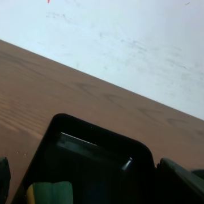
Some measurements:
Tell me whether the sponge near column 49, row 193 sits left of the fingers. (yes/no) Yes
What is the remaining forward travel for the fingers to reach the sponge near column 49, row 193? 79 mm
